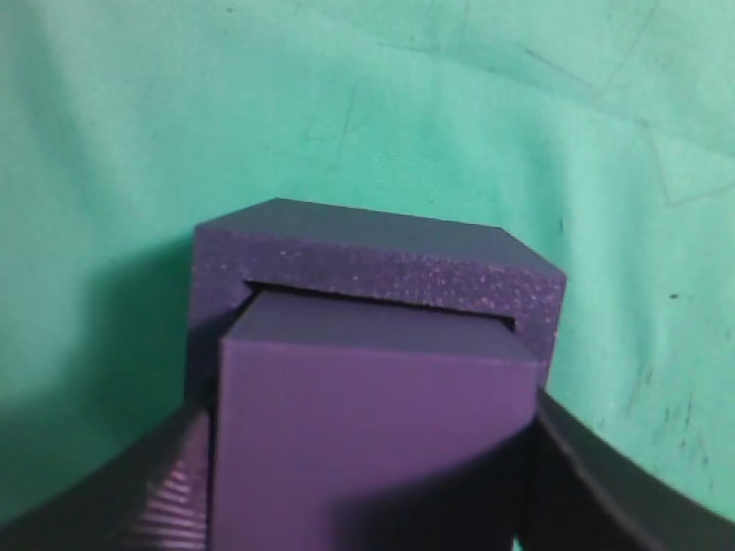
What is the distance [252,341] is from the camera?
3.49 inches

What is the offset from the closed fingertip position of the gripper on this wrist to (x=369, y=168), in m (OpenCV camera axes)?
(0.001, -0.055, 0.071)

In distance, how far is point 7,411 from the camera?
0.22m

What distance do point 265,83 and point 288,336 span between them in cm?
12.3

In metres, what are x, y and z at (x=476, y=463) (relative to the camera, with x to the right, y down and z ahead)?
(0.018, 0.035, 0.094)

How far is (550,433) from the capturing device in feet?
0.30

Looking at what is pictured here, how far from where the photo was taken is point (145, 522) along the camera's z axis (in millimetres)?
71

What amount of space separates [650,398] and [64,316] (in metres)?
0.21

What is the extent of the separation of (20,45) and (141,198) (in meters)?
0.07

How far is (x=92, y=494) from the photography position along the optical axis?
0.07m

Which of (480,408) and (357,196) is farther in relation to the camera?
(357,196)

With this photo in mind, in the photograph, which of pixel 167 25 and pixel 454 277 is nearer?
pixel 454 277

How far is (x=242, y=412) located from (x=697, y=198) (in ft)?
0.55

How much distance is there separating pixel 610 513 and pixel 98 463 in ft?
0.67

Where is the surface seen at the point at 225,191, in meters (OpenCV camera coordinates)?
(-0.050, -0.022, 0.197)

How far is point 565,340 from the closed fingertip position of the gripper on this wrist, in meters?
0.10

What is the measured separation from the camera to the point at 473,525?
9.6cm

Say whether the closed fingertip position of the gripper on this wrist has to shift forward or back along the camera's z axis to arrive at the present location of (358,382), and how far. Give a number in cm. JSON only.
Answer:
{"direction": "back", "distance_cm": 3.1}

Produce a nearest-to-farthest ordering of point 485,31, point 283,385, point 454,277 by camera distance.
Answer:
1. point 283,385
2. point 454,277
3. point 485,31

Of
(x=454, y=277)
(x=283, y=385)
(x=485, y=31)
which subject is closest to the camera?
(x=283, y=385)

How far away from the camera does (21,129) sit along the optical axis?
0.20 meters

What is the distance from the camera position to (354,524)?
94 millimetres

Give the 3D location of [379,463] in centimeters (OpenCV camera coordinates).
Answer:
(0.2, 3.4, 9.3)

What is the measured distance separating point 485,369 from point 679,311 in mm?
136

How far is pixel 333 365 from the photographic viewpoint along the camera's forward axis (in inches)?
3.53

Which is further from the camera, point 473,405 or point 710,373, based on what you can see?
point 710,373

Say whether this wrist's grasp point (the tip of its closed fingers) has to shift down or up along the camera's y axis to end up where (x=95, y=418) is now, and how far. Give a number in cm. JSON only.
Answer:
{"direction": "down", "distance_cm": 3.7}
